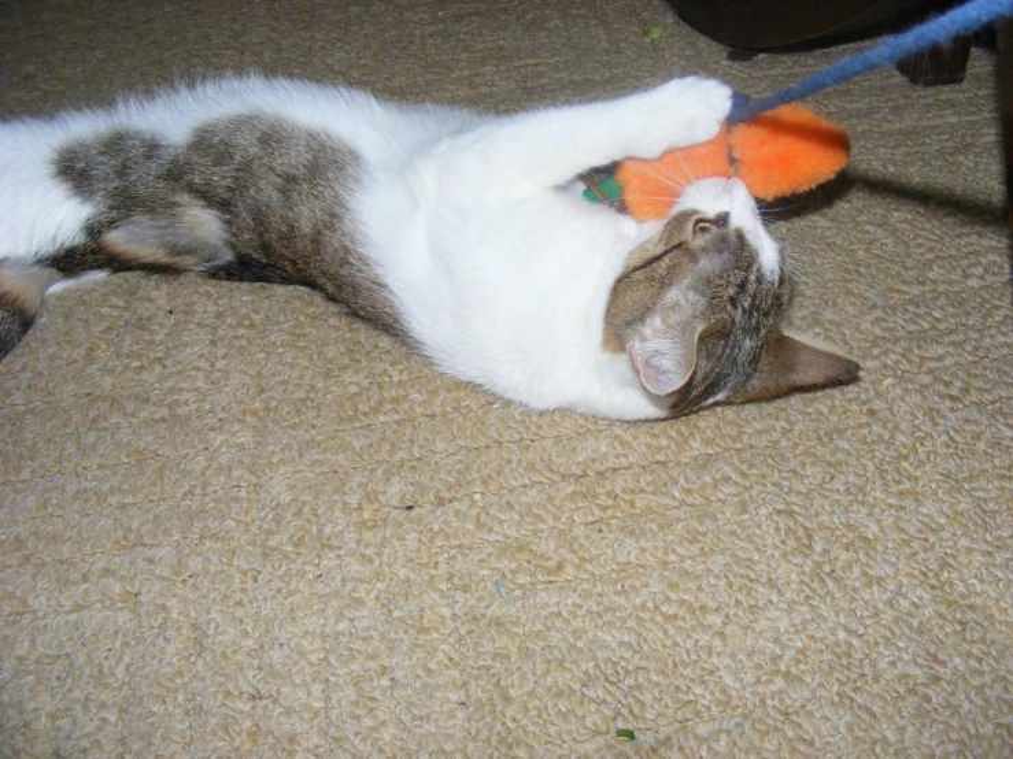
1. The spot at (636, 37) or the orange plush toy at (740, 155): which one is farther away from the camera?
the spot at (636, 37)
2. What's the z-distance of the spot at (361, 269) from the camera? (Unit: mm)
roughly 527 mm
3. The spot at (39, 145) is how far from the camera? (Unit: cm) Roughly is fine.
roughly 53 cm
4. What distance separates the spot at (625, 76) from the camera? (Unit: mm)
roughly 639 mm
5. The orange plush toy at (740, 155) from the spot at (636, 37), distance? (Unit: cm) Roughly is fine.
roughly 20 cm
